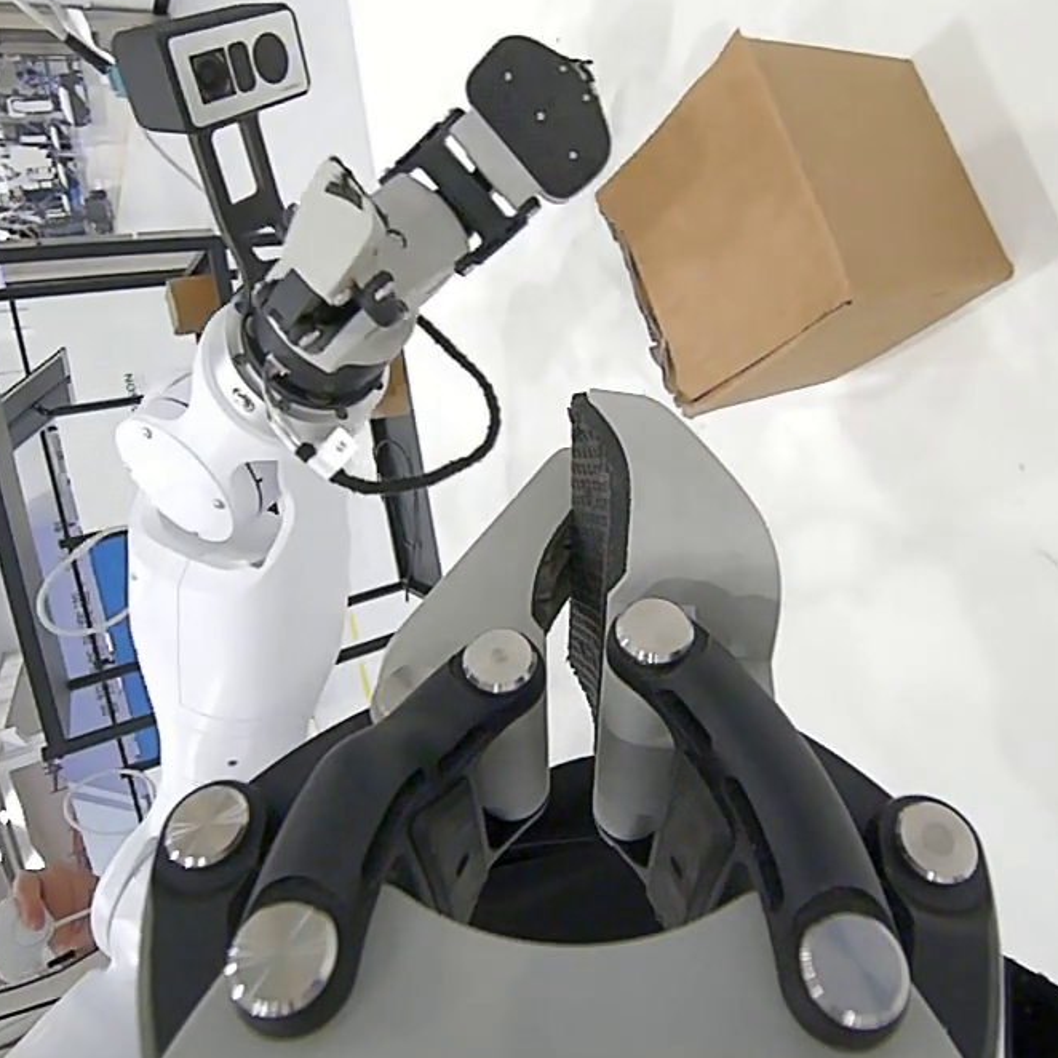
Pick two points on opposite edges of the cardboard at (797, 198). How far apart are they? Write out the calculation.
Actual span ≈ 11.0 cm
Edges: (633, 279), (943, 128)
Span in the image = √((943 - 633)² + (279 - 128)²) = 345 px
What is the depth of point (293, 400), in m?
0.319
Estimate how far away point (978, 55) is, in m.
0.225
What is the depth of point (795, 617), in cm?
34.0
